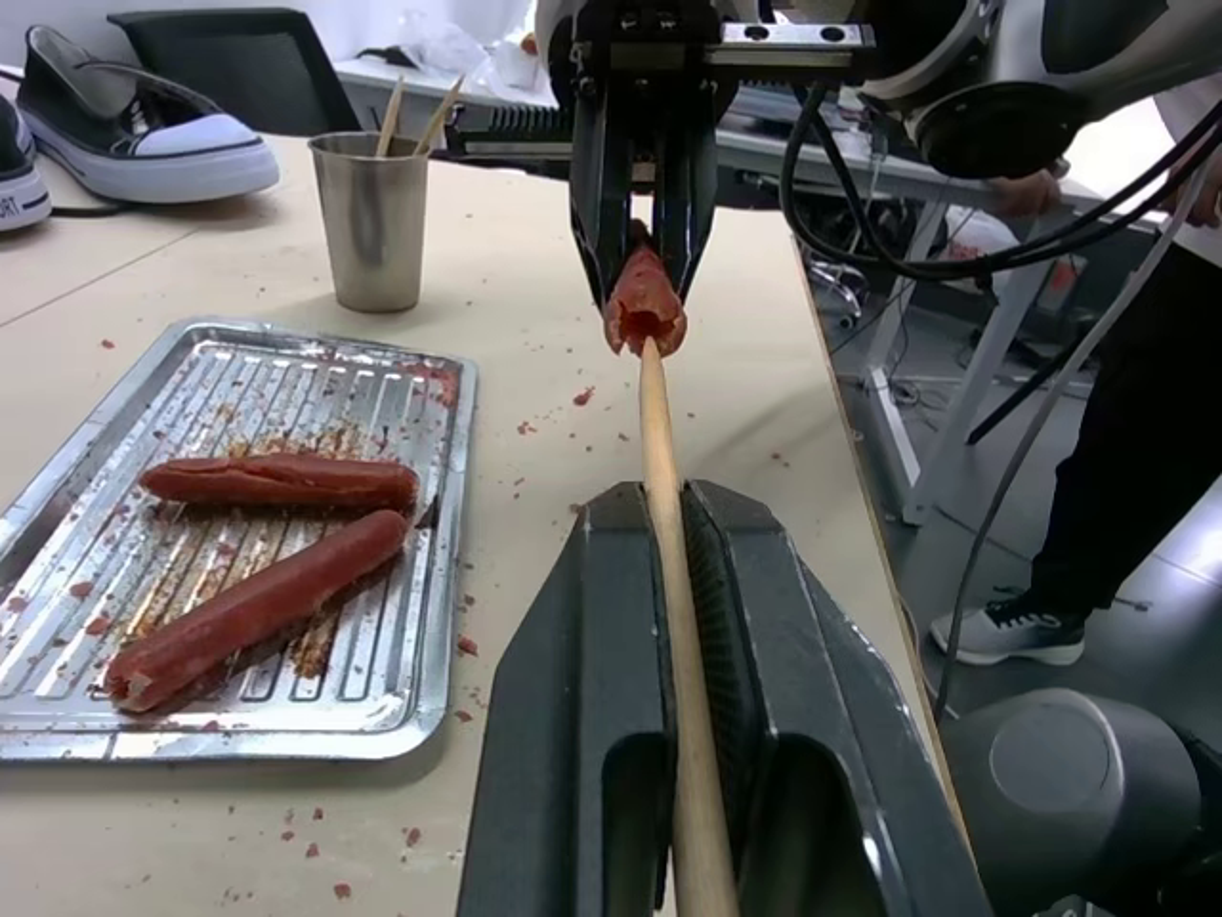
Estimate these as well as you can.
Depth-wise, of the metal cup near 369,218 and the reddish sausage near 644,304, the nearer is the reddish sausage.
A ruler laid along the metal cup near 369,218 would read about 10.5 cm.
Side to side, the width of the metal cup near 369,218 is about 5.3 cm.
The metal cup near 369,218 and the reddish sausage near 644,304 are 30.8 cm apart.
